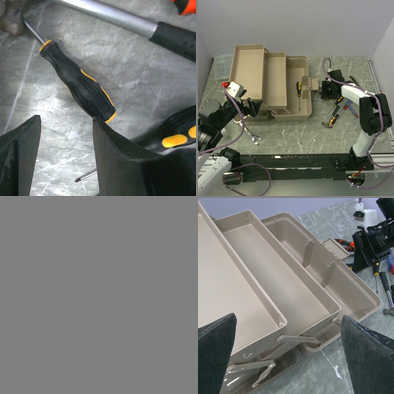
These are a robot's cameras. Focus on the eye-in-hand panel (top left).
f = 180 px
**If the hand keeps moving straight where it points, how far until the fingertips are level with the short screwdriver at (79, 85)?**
1.7 centimetres.

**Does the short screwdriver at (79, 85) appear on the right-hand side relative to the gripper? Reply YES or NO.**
YES.

